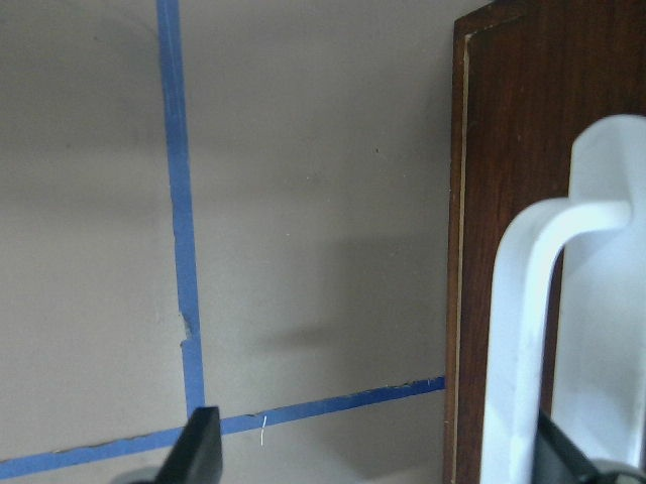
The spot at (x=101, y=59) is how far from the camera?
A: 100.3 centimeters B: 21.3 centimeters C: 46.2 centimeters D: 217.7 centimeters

B

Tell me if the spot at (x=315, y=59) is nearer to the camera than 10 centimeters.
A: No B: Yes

A

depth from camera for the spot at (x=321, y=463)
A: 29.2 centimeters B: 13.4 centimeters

A

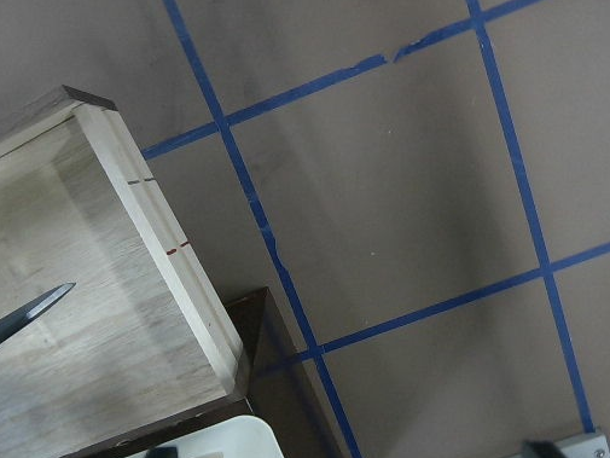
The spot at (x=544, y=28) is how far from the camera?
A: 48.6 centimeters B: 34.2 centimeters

A

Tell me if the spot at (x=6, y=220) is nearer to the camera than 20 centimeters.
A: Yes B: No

B

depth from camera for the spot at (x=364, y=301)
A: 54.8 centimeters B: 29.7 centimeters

A

